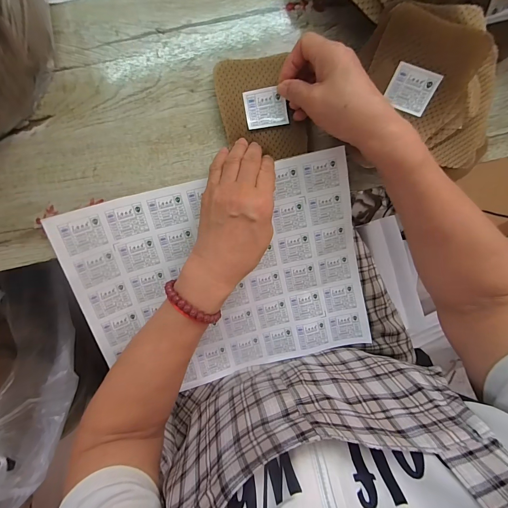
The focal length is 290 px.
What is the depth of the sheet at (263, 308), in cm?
34.4
